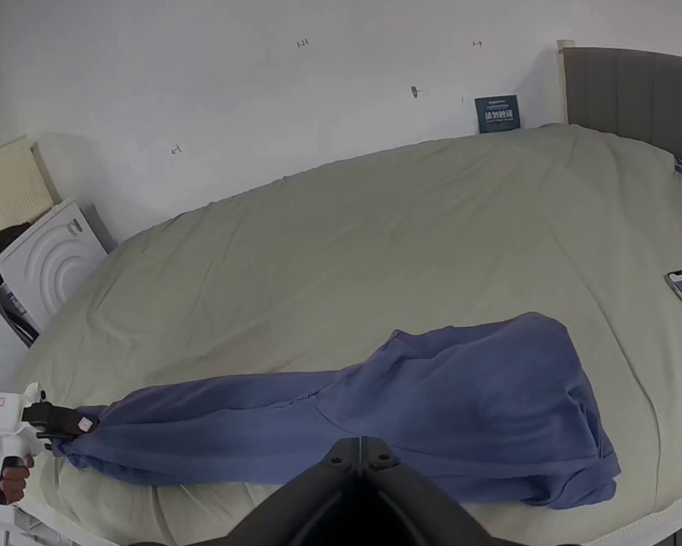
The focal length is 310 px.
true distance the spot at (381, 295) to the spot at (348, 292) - 5.0 cm
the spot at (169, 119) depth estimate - 110.1 cm
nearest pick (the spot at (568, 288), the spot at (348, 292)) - The spot at (568, 288)
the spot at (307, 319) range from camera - 40.4 cm
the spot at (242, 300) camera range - 49.1 cm
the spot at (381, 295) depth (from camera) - 40.0 cm
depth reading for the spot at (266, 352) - 37.6 cm
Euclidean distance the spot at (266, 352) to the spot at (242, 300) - 14.4 cm
